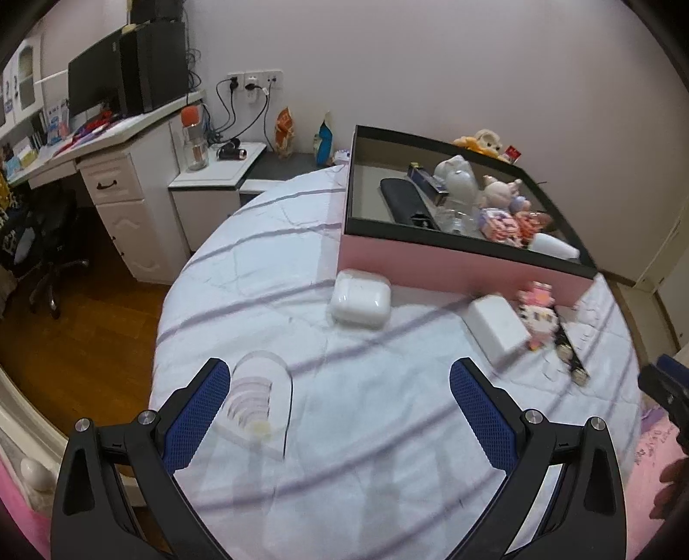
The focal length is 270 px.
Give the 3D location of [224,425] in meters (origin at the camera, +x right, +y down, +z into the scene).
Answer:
(-0.071, 0.086, 0.129)

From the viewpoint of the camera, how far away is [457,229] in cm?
24.2

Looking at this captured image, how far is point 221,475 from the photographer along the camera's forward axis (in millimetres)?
109

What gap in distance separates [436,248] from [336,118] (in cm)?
104.6

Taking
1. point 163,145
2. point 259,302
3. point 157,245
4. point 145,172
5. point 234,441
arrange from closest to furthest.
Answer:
point 234,441
point 259,302
point 145,172
point 163,145
point 157,245

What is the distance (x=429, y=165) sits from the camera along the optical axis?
1.175ft

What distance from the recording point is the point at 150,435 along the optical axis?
0.173 feet

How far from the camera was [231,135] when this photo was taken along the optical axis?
1.028 meters

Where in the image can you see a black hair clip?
(571, 354)

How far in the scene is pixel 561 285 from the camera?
0.204 metres

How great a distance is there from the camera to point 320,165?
39.77 inches

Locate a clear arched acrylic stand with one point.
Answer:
[260, 403]

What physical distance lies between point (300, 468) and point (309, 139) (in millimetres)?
1199

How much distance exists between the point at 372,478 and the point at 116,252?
1702 mm

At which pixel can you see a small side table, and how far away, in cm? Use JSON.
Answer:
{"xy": [219, 172], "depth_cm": 86.1}

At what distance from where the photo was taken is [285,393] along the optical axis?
149mm

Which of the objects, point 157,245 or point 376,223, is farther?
point 157,245

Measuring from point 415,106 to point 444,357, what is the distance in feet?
3.626

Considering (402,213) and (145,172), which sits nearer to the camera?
(402,213)

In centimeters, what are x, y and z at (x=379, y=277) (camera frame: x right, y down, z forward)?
(2.6, -0.2, 20.2)

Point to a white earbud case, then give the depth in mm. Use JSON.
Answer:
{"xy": [360, 300], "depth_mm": 186}

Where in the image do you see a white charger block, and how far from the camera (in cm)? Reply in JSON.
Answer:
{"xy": [500, 329], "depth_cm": 17.8}
